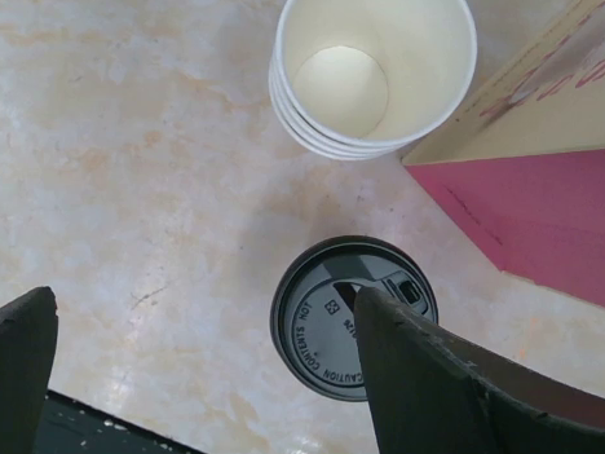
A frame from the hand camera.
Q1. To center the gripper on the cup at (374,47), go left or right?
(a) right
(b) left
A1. a

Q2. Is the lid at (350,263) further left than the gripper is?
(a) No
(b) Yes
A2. a

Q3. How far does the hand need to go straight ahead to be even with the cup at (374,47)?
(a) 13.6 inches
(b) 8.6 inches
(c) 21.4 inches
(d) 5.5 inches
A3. b

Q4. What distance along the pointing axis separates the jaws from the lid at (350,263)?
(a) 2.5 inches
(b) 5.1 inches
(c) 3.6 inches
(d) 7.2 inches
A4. c

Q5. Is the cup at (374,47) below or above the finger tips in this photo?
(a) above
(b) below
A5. a

